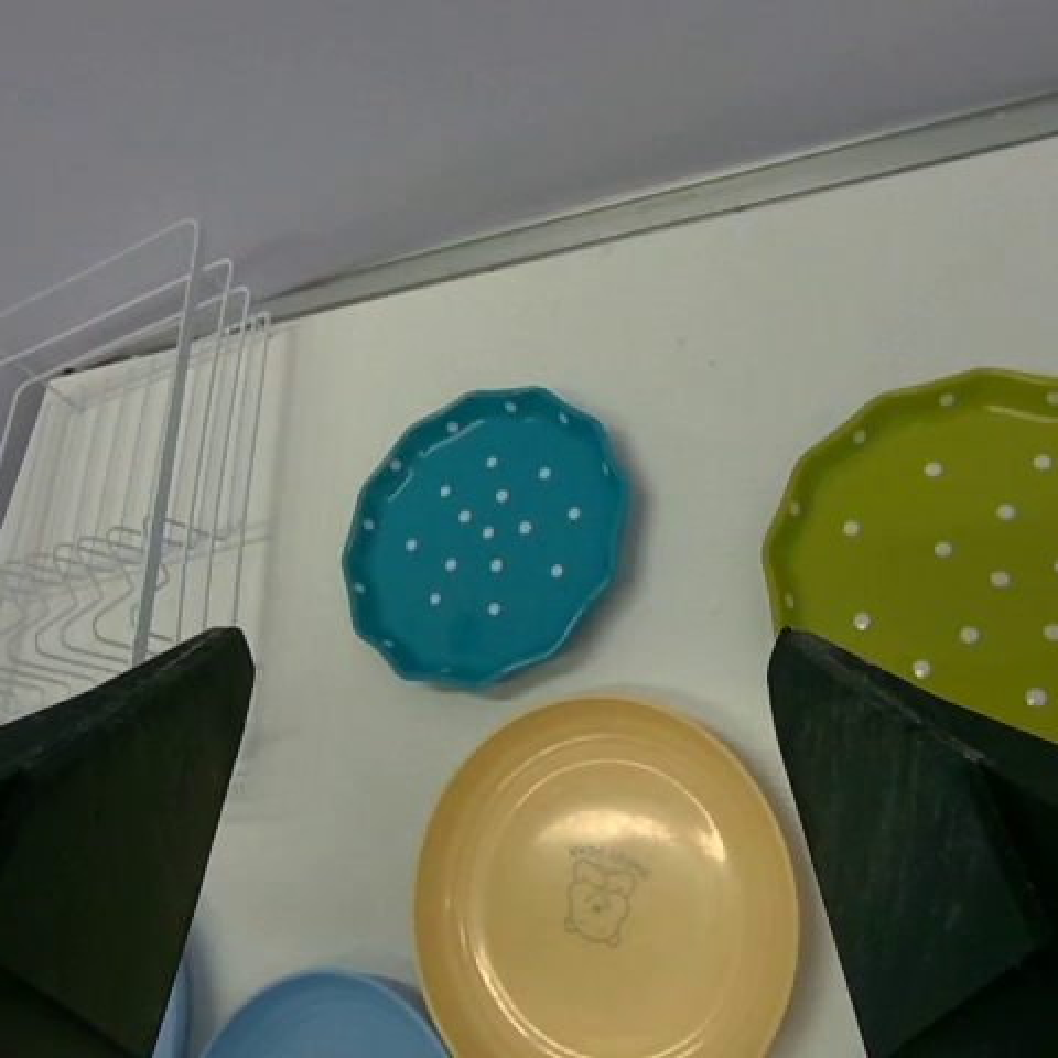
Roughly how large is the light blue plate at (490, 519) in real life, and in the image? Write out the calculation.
Physical size ≈ 19.0 cm
Edges: (388, 660), (581, 413)
Size in the image = √((581 − 388)² + (660 − 413)²) = 313 px
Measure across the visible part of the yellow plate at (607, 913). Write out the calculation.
Physical size ≈ 18.9 cm
Edges: (417, 877), (792, 877)
Size in the image = 792 − 417 = 375 px
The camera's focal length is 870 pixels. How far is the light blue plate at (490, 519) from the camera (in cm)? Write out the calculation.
Distance from the camera = focal length × physical size ÷ size in the image = 870 × 19.0 ÷ 313 = 52.8 cm
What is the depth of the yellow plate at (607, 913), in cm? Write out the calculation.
Distance from the camera = focal length × physical size ÷ size in the image = 870 × 18.9 ÷ 375 = 43.8 cm
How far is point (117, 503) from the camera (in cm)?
74.3
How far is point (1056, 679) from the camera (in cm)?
37.1
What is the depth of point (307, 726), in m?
0.561
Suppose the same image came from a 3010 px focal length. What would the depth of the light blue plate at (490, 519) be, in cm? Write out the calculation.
Distance from the camera = focal length × physical size ÷ size in the image = 3010 × 19.0 ÷ 313 = 182.7 cm
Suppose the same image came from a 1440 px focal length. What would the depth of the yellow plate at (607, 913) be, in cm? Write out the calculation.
Distance from the camera = focal length × physical size ÷ size in the image = 1440 × 18.9 ÷ 375 = 72.6 cm
